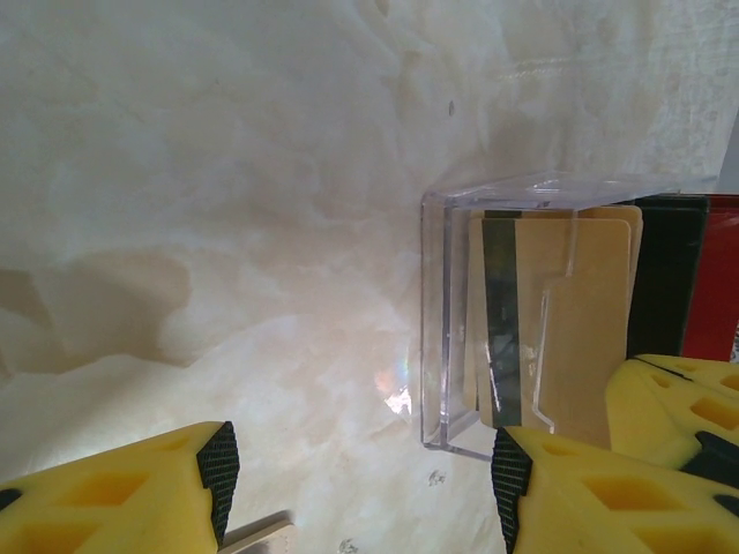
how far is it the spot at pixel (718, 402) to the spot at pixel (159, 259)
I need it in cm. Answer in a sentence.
Between the spot at pixel (718, 402) and the spot at pixel (159, 259), the distance is 14.3 cm.
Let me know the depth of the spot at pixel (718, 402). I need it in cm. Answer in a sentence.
Measured from the camera, the spot at pixel (718, 402) is 11.7 cm away.
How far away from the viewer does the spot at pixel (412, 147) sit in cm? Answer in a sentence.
Along the camera's viewing axis, the spot at pixel (412, 147) is 14.9 cm out.
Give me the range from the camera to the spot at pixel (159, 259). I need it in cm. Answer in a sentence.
The depth of the spot at pixel (159, 259) is 10.0 cm.
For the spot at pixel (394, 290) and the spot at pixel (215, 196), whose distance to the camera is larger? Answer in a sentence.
Comparing how far the spot at pixel (394, 290) and the spot at pixel (215, 196) are from the camera, the farther is the spot at pixel (394, 290).
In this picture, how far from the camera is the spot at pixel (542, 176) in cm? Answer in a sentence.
Seen from the camera, the spot at pixel (542, 176) lies at a depth of 21.3 cm.
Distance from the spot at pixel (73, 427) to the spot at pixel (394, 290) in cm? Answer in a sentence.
The real-world distance between the spot at pixel (394, 290) and the spot at pixel (73, 427) is approximately 9.9 cm.
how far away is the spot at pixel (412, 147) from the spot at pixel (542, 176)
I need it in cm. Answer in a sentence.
The vector from the spot at pixel (542, 176) to the spot at pixel (412, 147) has a length of 9.4 cm.
